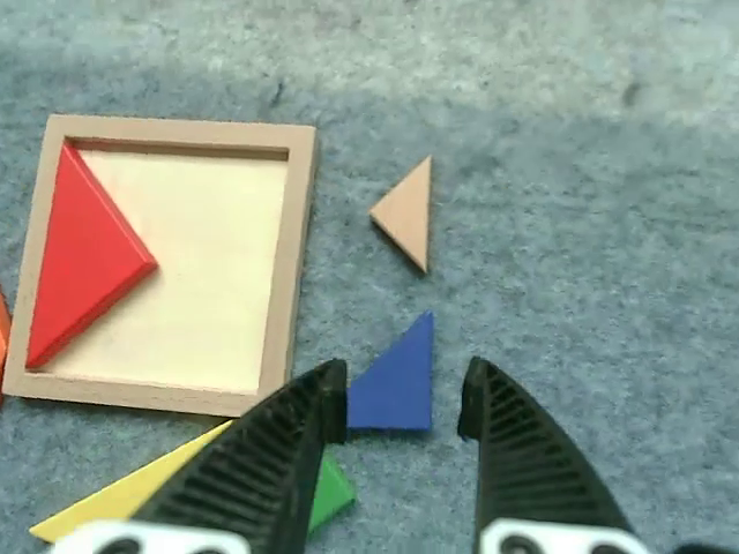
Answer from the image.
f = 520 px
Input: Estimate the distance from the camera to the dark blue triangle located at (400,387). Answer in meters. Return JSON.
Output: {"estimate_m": 0.198}
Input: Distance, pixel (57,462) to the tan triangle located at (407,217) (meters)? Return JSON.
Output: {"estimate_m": 0.178}
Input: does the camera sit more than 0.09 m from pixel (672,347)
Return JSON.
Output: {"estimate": true}
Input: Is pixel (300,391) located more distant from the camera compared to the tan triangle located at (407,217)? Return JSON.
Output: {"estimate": false}
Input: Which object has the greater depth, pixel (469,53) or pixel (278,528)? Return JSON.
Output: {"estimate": "pixel (469,53)"}
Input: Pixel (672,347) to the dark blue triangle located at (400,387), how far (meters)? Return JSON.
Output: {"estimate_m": 0.105}
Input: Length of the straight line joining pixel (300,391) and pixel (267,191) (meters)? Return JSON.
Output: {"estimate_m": 0.127}
